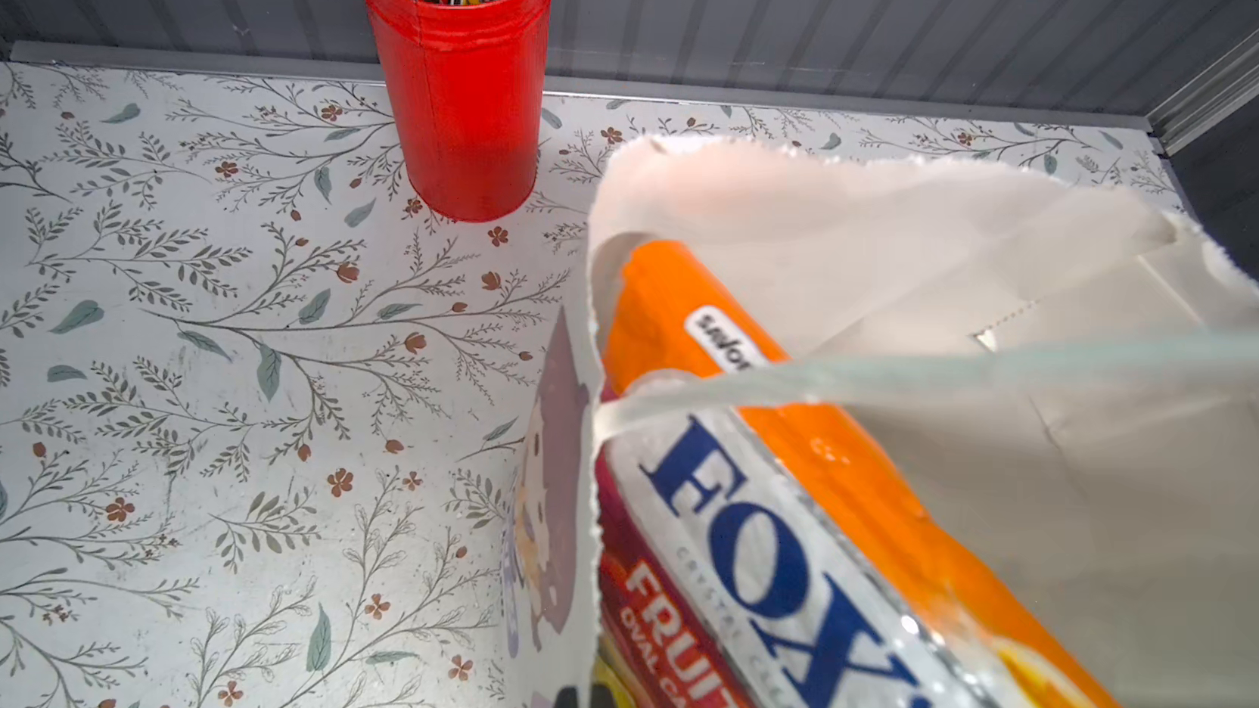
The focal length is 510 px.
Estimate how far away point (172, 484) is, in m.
0.321
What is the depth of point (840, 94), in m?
0.541
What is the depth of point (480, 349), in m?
0.378
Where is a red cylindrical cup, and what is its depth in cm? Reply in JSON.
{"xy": [462, 58], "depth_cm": 29.2}
